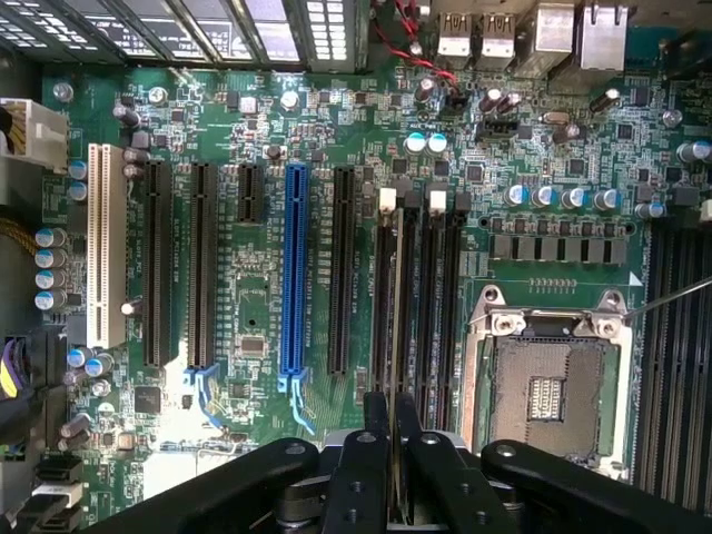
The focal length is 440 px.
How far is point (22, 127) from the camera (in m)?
0.164
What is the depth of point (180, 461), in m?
0.196
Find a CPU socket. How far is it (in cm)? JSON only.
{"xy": [552, 384], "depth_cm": 19.8}
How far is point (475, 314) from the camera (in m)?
0.196
